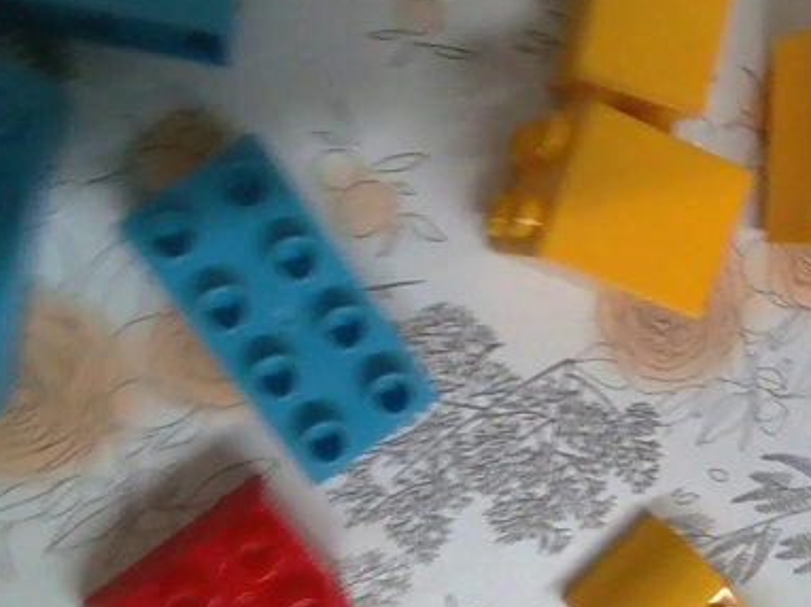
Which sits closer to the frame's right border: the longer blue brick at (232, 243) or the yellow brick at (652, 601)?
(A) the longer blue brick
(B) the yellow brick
B
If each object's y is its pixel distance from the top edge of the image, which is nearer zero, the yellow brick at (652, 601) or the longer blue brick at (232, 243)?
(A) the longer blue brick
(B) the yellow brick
A
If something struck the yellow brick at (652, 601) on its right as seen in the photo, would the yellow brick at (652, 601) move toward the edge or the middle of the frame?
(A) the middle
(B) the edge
A
